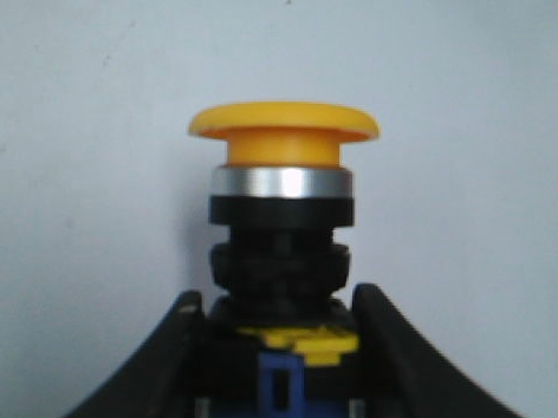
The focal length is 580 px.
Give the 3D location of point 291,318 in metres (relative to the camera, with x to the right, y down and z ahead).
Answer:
(0.002, 0.019, 0.101)

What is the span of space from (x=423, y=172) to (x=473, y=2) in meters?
0.07

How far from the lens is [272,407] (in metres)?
0.09

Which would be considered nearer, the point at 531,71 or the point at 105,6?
the point at 105,6

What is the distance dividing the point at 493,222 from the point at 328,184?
0.12 metres

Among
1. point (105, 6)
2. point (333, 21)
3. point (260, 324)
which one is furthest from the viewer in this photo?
point (333, 21)

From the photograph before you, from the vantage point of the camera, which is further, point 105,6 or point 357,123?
point 105,6

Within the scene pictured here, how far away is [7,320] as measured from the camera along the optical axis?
165mm

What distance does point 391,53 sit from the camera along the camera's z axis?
0.651 ft

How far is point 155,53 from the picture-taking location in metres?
0.18

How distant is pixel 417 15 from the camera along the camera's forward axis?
0.660ft

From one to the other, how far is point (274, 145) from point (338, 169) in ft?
0.04

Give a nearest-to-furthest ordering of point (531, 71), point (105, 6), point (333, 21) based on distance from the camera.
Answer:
1. point (105, 6)
2. point (333, 21)
3. point (531, 71)

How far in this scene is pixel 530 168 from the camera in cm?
21.3

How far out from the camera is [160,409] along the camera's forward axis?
75 millimetres

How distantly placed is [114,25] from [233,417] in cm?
13.6

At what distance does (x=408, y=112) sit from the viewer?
7.88 inches

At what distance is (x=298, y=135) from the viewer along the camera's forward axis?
0.10 metres

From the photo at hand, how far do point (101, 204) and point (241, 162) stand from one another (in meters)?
0.08

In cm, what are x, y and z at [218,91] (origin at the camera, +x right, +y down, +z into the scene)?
(-1.9, -3.7, 18.2)

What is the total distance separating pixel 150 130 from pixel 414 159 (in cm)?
9.0

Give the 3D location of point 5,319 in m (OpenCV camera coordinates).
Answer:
(-0.076, 0.031, 0.165)
